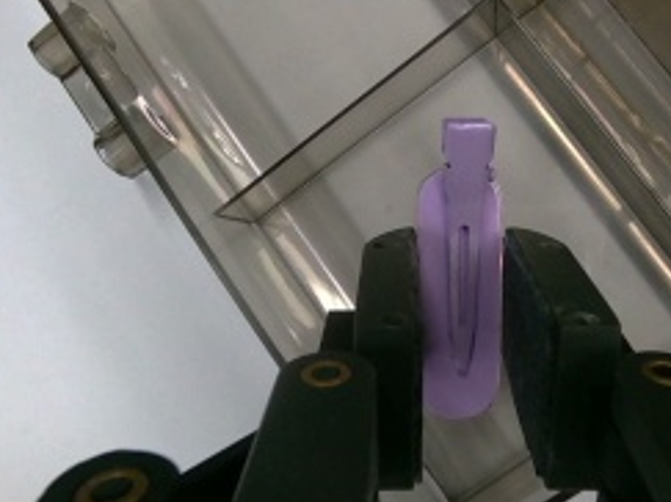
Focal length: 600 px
the purple hair clip @ column 462, row 260 maximum length (centimeters): 4
the smoky drawer @ column 600, row 95–the purple hair clip @ column 462, row 260 distance (centimeters): 5
the purple hair clip @ column 462, row 260 depth value (centimeters): 9
